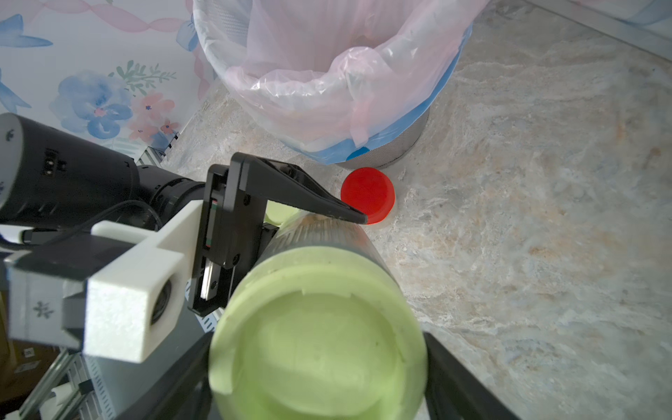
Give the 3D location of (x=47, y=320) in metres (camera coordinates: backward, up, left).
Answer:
(-0.082, -0.036, 0.096)

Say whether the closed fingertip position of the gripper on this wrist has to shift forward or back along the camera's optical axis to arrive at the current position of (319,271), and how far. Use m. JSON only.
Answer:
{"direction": "back", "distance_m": 0.021}

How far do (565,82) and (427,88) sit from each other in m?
0.305

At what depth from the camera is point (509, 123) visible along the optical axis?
1.223ft

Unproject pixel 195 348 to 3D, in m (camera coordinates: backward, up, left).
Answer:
(-0.083, -0.046, 0.045)

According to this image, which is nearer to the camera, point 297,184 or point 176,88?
point 297,184

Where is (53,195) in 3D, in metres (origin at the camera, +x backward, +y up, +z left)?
(-0.132, 0.008, 0.150)

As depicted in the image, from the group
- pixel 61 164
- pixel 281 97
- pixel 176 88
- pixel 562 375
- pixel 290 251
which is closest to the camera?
pixel 290 251

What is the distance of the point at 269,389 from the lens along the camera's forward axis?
0.088m

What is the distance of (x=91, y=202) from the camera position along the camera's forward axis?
0.486 feet

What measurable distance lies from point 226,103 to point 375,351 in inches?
25.02

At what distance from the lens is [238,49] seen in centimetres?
23.2

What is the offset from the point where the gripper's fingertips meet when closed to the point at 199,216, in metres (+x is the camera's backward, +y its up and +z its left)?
(-0.053, 0.047, 0.077)

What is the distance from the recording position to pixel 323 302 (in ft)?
0.273

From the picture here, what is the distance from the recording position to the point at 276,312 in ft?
0.277

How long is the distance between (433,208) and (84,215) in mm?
419

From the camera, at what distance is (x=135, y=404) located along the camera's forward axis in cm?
6.1

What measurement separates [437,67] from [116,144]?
2.428ft

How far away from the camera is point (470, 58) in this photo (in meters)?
0.405

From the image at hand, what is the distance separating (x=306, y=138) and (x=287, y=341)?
18.8cm

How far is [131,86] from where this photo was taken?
550mm

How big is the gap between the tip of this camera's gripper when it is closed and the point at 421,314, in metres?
0.346

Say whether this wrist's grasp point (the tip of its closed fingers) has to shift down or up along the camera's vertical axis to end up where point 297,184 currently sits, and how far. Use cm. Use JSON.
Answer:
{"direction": "up", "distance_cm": 6.5}

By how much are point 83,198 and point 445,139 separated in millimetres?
455

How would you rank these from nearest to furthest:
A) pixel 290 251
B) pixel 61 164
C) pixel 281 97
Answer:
pixel 290 251
pixel 61 164
pixel 281 97

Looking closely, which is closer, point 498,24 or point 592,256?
point 592,256
